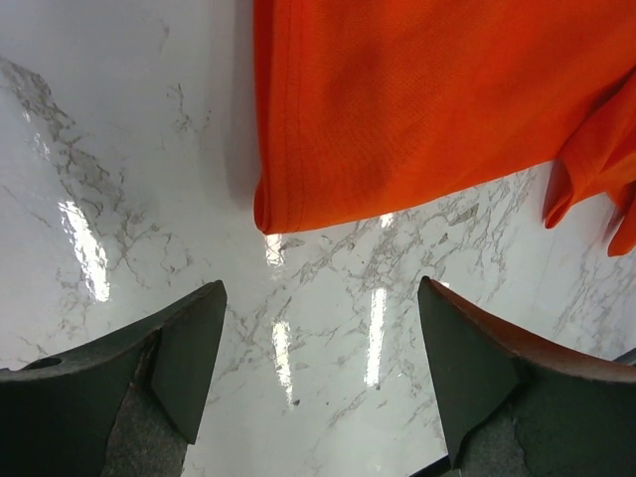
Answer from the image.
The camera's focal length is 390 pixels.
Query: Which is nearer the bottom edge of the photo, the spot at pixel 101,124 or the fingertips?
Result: The fingertips
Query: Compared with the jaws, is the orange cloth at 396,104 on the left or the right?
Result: Right
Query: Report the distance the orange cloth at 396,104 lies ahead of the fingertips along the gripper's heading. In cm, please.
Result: 7.0 centimeters
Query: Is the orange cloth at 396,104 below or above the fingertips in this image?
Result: Above
